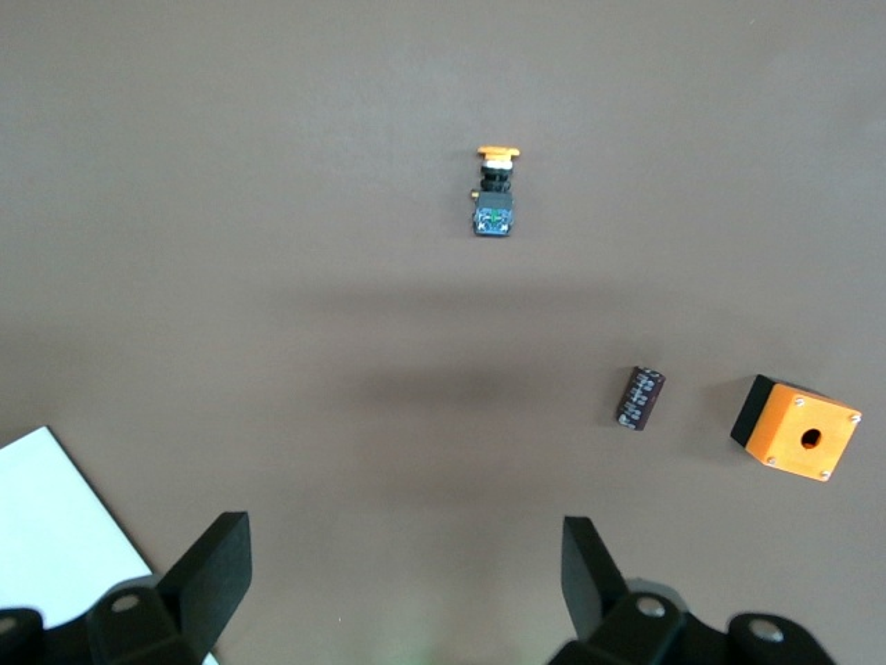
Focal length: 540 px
Input: How far do you have to raise or lower the gripper, in its own frame, to point straight at the orange-capped button @ (494, 194)? Report lengths in centimeters.
Output: Up by 15.0 centimetres
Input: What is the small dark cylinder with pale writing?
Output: It looks like a capacitor
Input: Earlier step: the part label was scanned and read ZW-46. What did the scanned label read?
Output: The scanned label read ZW-46.
Input: How far must you still advance to be level with the orange-capped button @ (494, 194)? Report lengths in centimeters.
Output: ~35.1 centimetres
Input: What left-right shift would put the TCP in line with the orange-capped button @ (494, 194)? Report lengths in centimeters.
Output: Right by 5.9 centimetres
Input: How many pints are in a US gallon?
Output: 8 pints
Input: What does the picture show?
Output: A robot gripper is above a grey surface holding a push-button switch, a small dark cylindrical component, an orange and black box with a hole, and a pale flat panel at the left edge.
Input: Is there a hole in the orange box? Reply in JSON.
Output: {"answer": "yes"}
